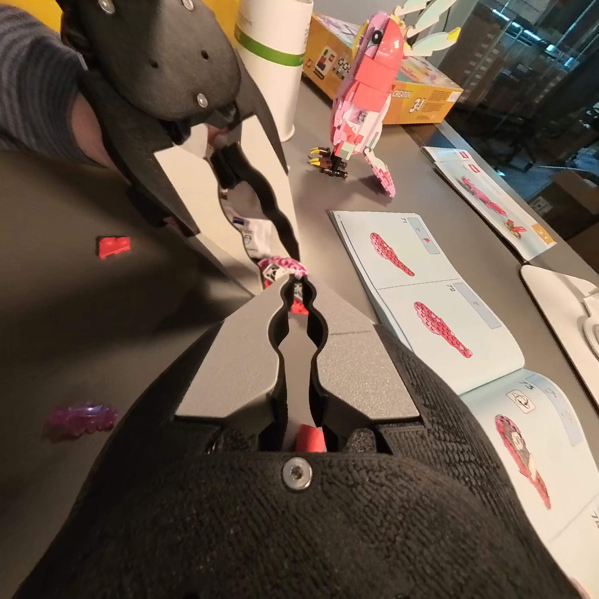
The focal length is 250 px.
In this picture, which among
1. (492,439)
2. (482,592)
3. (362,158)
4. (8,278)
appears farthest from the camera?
(362,158)

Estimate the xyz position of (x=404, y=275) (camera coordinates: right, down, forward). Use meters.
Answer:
(0.101, -0.023, 0.242)

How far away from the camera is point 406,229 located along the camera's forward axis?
0.28 m

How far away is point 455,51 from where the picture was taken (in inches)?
106.28

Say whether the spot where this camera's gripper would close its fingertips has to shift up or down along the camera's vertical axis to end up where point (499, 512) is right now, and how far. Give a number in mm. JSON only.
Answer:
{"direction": "down", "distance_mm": 54}

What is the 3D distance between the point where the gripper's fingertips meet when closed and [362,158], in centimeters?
27.4

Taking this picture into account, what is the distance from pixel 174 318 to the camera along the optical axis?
0.516 feet

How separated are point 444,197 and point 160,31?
366 millimetres

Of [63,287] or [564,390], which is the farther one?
[564,390]

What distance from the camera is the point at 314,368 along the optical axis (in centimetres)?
7.8

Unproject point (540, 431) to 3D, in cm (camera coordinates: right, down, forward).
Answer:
(17.3, 9.4, 18.0)

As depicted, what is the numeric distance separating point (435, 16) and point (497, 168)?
347.1 centimetres

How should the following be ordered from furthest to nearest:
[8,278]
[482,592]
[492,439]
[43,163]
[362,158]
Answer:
1. [362,158]
2. [43,163]
3. [492,439]
4. [8,278]
5. [482,592]

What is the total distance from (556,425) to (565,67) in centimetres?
494.4

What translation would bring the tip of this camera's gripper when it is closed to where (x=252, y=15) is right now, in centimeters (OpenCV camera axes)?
(-4.0, -22.9, 6.1)

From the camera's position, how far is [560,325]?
27.9 cm

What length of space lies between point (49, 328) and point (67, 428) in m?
0.05

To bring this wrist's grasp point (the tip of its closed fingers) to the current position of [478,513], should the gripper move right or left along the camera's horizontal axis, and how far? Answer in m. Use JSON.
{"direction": "right", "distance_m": 0.032}

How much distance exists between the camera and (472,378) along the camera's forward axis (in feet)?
0.65

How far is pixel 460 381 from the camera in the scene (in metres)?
0.19

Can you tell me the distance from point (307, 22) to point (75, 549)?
0.35 meters

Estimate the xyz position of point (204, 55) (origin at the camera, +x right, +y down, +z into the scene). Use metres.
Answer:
(-0.049, -0.126, 0.129)

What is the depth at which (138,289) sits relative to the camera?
16.0cm

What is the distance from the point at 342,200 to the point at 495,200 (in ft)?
0.97

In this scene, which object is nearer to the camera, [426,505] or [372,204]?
[426,505]

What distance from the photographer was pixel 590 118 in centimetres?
344.4

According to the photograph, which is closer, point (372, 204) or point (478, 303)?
point (478, 303)
